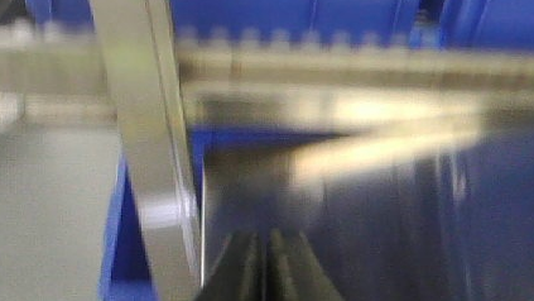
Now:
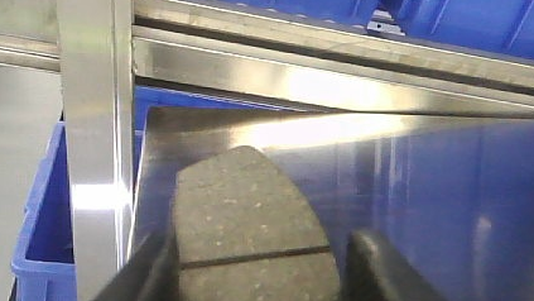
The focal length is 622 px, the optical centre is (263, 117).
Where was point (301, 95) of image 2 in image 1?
[352, 119]
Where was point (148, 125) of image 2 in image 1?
[206, 164]
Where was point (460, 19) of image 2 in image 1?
[503, 20]
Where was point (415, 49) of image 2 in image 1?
[460, 64]
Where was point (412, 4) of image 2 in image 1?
[452, 11]
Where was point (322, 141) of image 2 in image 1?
[375, 167]
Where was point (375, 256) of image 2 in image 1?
on the gripper
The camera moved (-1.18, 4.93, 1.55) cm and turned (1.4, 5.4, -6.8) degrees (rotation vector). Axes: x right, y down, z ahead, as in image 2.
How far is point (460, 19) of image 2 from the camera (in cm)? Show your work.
In image 1: (503, 20)
Lens distortion: small
Corrected for the turn = (503, 20) rotated by (-1.4, -5.4, 6.8) degrees = (446, 63)
Shift in y = 63 - 19 = 44 px
Pixels from centre = 63 - 117 = -54 px
Depth = (focal length * move down - pixels from centre * move ahead) / shift = (622 * 4.93 - (-54) * 1.55) / 44 = (3066.46 - (-83.7)) / 44 = 3150.16 / 44 = 71.6 cm
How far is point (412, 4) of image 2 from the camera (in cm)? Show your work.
In image 1: (452, 11)
Lens distortion: small
Corrected for the turn = (452, 11) rotated by (-1.4, -5.4, 6.8) degrees = (399, 48)
Shift in y = 48 - 4 = 44 px
Pixels from centre = 48 - 117 = -69 px
Depth = (focal length * move down - pixels from centre * move ahead) / shift = (622 * 4.93 - (-69) * 1.55) / 44 = (3066.46 - (-106.95)) / 44 = 3173.41 / 44 = 72.1 cm
